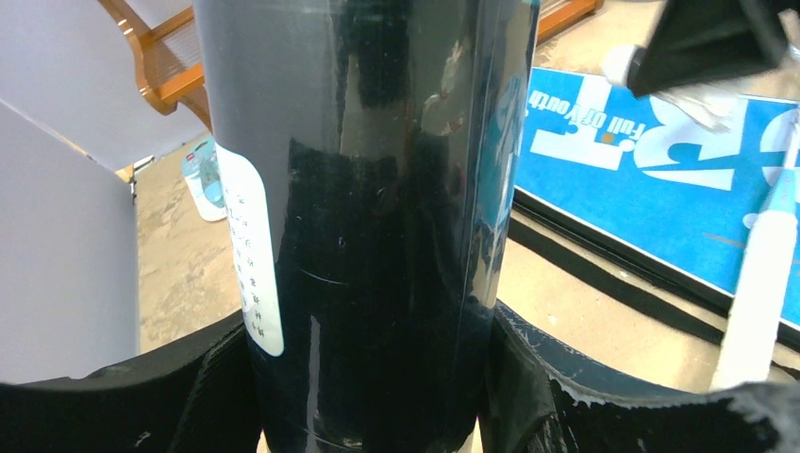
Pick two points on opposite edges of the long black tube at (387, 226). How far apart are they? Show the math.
Physical span ≈ 5.6 cm
Opposite edges: (231, 226), (507, 226)
Span in the image = 507 - 231 = 276 px
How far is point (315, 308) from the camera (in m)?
0.077
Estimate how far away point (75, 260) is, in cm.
48.2
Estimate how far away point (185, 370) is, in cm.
8.0
